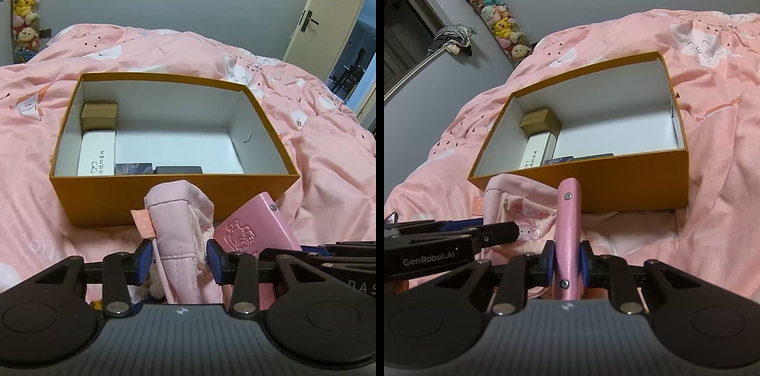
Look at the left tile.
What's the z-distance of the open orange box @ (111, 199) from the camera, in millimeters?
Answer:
225 mm
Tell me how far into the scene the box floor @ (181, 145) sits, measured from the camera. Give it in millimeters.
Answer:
395 mm
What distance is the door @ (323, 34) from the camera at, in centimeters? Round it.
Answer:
144 cm
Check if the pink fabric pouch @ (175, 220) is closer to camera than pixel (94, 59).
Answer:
yes
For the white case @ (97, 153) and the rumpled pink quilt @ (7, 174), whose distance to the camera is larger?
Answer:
the white case
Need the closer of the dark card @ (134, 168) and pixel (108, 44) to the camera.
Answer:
the dark card @ (134, 168)
